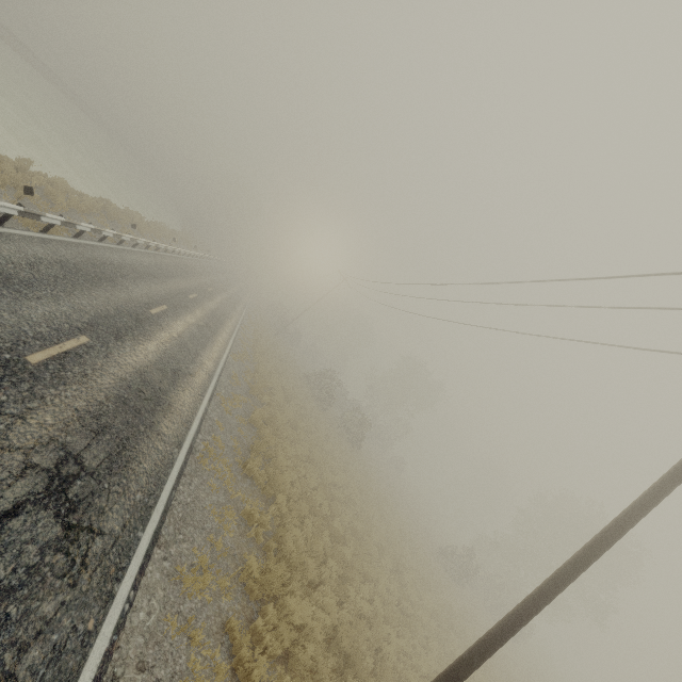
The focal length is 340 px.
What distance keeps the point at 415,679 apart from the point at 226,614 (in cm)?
740

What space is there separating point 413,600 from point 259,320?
3240 centimetres

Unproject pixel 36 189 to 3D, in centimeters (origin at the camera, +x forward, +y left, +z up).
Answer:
(1372, 1224, 611)

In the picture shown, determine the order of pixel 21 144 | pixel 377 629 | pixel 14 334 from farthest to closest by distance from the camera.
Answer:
1. pixel 21 144
2. pixel 377 629
3. pixel 14 334

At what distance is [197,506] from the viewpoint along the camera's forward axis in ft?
26.0

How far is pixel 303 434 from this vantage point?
19.1 meters

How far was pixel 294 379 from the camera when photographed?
3100 cm

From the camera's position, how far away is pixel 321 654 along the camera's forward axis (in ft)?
24.8

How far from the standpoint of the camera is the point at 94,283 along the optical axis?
1117 cm

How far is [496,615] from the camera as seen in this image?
29062 mm

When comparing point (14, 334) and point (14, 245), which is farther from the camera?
point (14, 245)

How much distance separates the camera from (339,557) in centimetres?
1154

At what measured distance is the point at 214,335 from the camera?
63.5 feet

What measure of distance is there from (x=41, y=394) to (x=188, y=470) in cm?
368

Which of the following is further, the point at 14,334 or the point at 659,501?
the point at 14,334

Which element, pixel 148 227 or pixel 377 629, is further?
pixel 148 227

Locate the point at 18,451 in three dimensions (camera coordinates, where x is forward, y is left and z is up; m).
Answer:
(5.05, 4.77, -1.63)

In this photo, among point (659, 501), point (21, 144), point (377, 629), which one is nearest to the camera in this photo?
point (659, 501)

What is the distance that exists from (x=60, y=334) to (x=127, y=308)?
14.2ft

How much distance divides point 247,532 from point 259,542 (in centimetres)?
41
